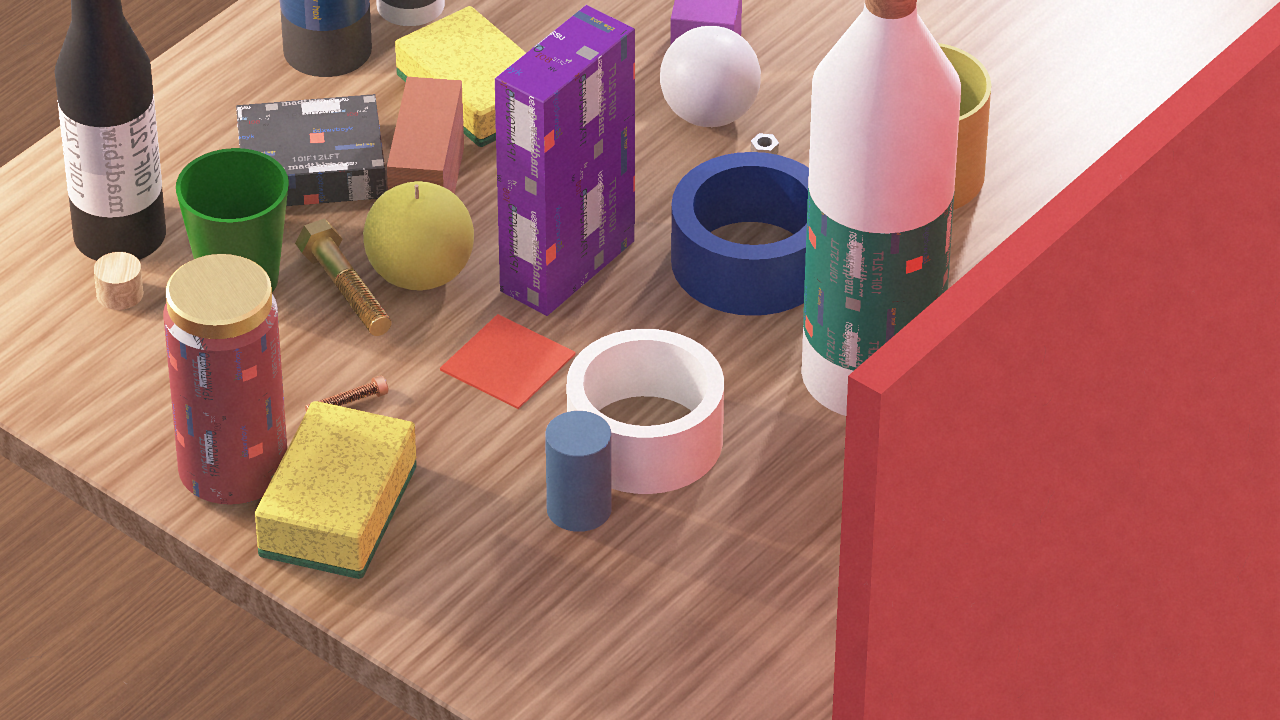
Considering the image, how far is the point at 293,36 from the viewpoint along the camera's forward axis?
302.2 cm

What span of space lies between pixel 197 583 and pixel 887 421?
183.1 centimetres

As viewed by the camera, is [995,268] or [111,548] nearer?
[995,268]

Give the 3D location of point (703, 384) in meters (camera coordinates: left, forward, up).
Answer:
(-0.039, 2.770, -0.015)

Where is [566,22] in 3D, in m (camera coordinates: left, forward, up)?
(0.045, 2.798, 0.209)

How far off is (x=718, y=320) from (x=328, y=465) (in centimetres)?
29.3

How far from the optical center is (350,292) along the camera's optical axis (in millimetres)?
2856

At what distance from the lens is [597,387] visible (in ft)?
9.145

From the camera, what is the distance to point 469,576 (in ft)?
8.854

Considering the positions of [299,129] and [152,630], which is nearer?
[299,129]

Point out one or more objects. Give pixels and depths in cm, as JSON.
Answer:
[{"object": "bolt", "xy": [358, 393], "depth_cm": 280.2}, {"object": "box", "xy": [566, 159], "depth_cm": 279.6}]

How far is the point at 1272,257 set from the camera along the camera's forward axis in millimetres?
2491

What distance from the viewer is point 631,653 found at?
265.4 centimetres

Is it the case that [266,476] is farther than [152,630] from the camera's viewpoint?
No

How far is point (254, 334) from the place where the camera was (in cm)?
265.3

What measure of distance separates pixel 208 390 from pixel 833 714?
0.508 meters

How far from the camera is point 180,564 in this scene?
107.81 inches

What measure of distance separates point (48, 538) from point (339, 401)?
1240mm
